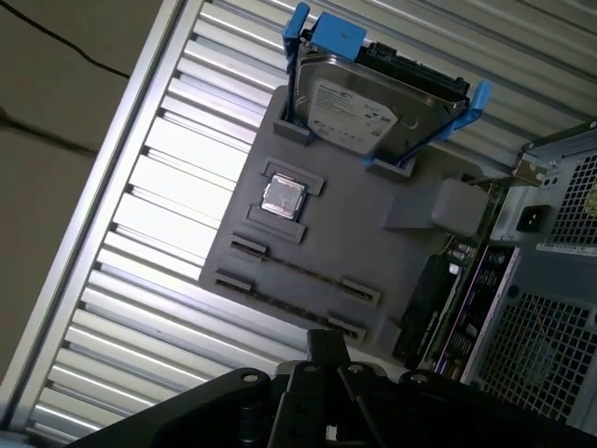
The physical width of the square silver processor chip comes out to 1.4 inches.
From where the picture was taken, the square silver processor chip is about 13.1 inches away.
